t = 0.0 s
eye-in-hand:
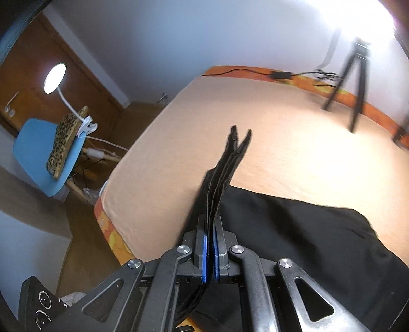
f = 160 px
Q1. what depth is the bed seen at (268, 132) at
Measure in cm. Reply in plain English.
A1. Around 26.1 cm.

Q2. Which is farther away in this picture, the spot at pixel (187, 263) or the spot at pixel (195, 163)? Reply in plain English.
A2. My answer is the spot at pixel (195, 163).

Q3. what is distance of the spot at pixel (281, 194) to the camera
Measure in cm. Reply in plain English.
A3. Looks like 20.9 cm.

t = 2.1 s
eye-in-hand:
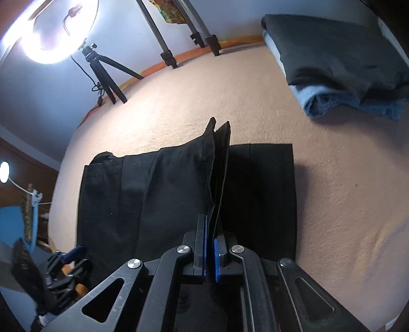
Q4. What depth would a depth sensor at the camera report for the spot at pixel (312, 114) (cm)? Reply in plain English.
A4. Around 13.4 cm.

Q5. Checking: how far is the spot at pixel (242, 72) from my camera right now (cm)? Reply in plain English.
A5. I'd say 20.2 cm.

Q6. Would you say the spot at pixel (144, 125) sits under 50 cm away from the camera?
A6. yes

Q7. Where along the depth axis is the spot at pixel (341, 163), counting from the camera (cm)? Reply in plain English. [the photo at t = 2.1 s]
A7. It's 11.1 cm away.

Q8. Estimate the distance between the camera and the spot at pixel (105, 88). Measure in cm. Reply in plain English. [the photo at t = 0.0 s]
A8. It's about 90.2 cm away.

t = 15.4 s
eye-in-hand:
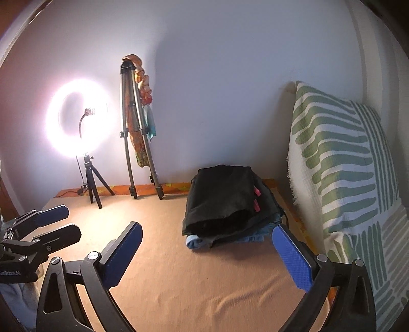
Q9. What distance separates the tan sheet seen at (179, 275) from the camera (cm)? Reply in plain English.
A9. About 28.1 cm from the camera.

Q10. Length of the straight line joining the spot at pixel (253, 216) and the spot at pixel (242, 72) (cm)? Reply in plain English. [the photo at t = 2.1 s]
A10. Just about 20.6 cm.

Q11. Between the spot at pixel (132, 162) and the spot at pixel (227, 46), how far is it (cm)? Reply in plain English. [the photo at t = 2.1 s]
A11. About 30.8 cm.

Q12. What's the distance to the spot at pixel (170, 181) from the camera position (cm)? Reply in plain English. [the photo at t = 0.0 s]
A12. The depth is 29.4 cm.

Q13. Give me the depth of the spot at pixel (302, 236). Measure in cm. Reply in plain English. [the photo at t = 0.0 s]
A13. The depth is 15.5 cm.

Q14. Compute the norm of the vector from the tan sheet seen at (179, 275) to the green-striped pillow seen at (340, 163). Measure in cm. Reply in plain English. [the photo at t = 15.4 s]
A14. Around 48.2 cm.

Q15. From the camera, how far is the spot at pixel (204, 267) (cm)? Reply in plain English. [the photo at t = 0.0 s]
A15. The camera is 6.7 cm from the spot at pixel (204, 267).

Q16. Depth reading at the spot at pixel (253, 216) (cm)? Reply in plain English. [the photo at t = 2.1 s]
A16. It's about 12.6 cm away.

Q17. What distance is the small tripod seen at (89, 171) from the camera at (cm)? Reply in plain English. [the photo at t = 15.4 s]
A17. Depth: 44.3 cm.

